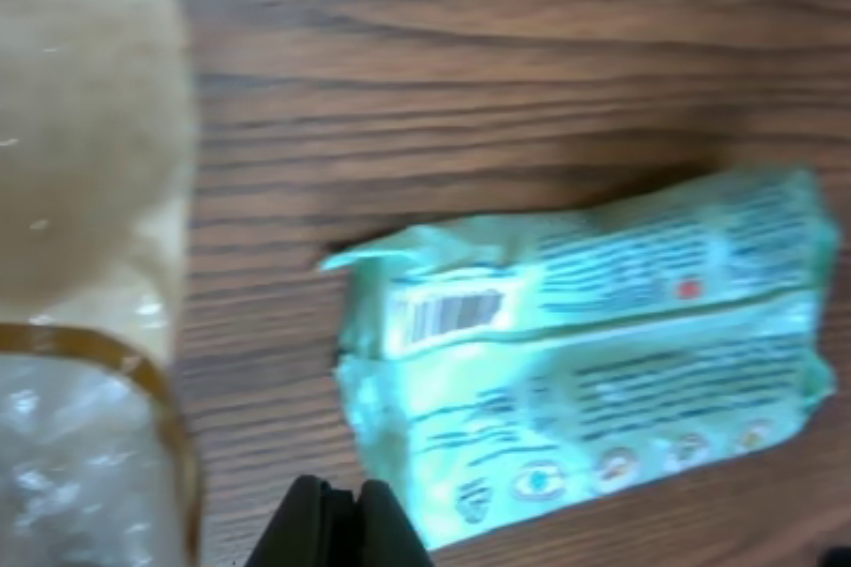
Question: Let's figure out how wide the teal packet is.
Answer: 2.7 inches

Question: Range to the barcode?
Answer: 5.9 inches

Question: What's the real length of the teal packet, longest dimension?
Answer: 4.8 inches

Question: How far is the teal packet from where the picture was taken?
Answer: 6.3 inches

